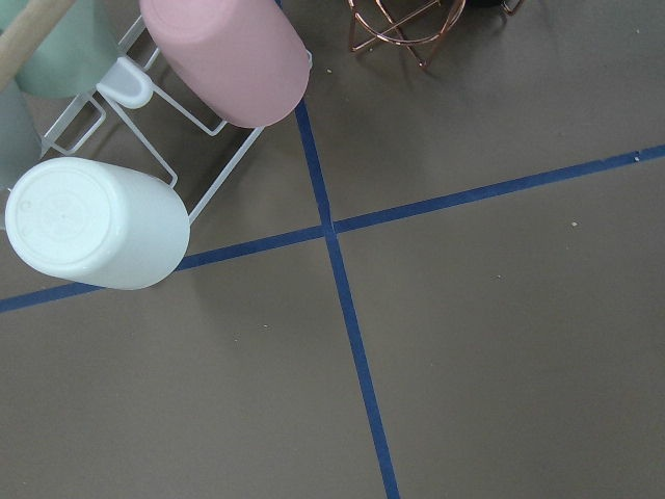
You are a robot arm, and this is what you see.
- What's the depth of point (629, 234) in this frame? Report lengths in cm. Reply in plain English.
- In this image, the depth of point (629, 234) is roughly 39.8cm.
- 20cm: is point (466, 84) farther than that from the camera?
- yes
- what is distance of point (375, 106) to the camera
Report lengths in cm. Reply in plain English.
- Point (375, 106) appears at a camera distance of 39.6cm.
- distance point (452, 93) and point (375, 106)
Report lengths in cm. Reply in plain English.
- A straight line from point (452, 93) to point (375, 106) would be 6.5cm long.
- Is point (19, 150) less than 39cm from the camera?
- yes
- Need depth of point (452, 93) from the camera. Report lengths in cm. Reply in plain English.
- From the lens, point (452, 93) is about 39.9cm away.
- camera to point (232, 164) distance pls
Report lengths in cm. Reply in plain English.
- In camera coordinates, point (232, 164) has a depth of 38.0cm.
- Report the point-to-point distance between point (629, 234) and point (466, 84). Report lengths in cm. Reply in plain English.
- Point (466, 84) lies at a distance from point (629, 234) of about 18.3cm.
